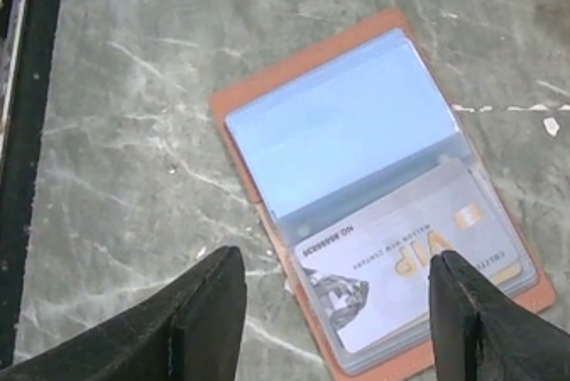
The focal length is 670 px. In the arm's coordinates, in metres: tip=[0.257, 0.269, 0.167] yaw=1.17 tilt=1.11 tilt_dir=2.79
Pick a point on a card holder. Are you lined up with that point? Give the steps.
Card holder: pixel (340, 127)
Going straight down, the gripper lands at: (389, 295)
Gap right in the picture ≈ -0.022 m
Gap up in the picture ≈ 0.078 m
Picture right, in the arm's axes = (cos(yaw), sin(yaw)) = (cos(1.17), sin(1.17)) = (0.390, 0.921)
Picture up, in the arm's axes = (-sin(yaw), cos(yaw)) = (-0.921, 0.390)
Move = gap right · picture right + gap up · picture up = -0.022 · (0.390, 0.921) + 0.078 · (-0.921, 0.390) = (-0.080, 0.010) m
Target = tip + move = (0.257, 0.269) + (-0.080, 0.010) = (0.177, 0.279) m
Length of the move = √((-0.080)² + 0.010²) = 0.081 m
Lined up (within 0.02 m)? 0.081 ≥ 0.02, so no
